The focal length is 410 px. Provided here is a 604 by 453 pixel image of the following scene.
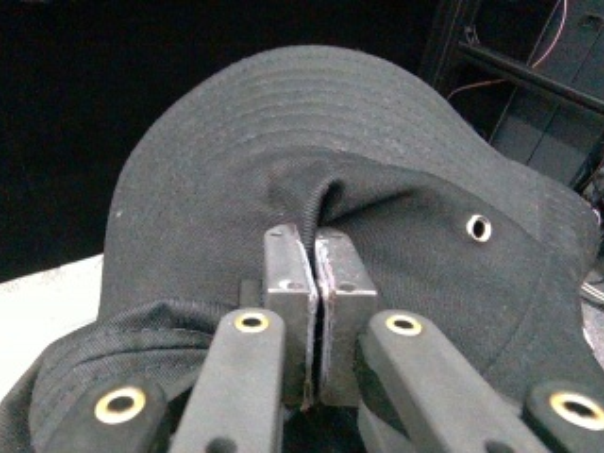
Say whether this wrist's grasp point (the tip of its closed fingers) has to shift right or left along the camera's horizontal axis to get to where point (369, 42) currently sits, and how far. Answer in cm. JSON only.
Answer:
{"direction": "right", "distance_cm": 18.7}

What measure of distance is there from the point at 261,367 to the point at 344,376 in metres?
0.028

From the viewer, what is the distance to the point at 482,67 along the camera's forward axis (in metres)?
1.144

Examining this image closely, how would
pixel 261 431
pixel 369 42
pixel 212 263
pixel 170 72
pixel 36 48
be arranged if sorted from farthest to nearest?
pixel 369 42 > pixel 170 72 > pixel 36 48 > pixel 212 263 > pixel 261 431

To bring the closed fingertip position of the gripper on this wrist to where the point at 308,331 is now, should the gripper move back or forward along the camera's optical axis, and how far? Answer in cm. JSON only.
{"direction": "back", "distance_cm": 3.2}

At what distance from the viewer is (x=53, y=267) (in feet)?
3.568

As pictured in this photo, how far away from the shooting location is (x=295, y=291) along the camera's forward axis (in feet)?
0.258

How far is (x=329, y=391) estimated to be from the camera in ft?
0.273

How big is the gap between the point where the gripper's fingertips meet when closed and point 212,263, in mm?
24

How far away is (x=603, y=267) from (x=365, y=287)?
6.181 ft

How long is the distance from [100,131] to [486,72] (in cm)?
102.8

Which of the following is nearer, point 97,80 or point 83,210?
point 97,80

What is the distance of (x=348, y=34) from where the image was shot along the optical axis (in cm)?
112.0

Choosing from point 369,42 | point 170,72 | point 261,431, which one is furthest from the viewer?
point 369,42

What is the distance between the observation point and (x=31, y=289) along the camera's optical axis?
1.033m

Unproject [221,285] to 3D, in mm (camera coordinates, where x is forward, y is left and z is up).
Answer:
(111, 22, -16)

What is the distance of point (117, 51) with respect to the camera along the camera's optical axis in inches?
33.18

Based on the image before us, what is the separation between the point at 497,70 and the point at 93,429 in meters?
1.264

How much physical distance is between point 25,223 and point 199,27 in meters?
0.645

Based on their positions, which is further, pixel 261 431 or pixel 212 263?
pixel 212 263

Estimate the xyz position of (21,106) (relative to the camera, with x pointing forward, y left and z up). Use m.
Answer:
(0.804, 0.588, 0.252)

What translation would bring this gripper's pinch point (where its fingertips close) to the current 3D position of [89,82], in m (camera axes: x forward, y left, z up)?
(0.735, 0.459, 0.321)

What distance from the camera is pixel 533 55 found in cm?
120.4

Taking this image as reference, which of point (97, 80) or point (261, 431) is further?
point (97, 80)

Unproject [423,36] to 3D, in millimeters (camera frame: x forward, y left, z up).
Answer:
(1258, -359, 565)

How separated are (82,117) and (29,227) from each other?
331 mm

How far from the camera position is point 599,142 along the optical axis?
3.523ft
